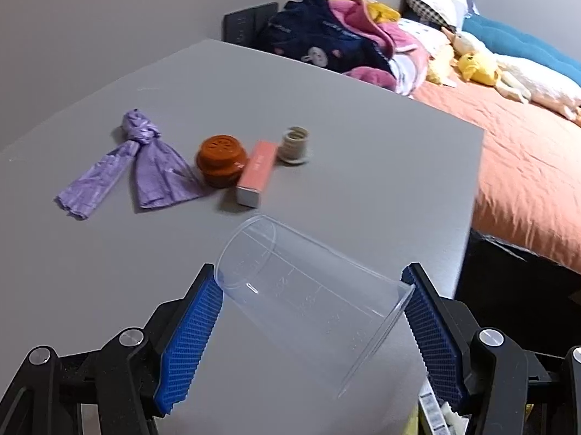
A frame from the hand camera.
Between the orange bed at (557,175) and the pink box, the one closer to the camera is the pink box.
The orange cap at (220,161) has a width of 4.1cm.
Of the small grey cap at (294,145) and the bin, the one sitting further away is the bin.
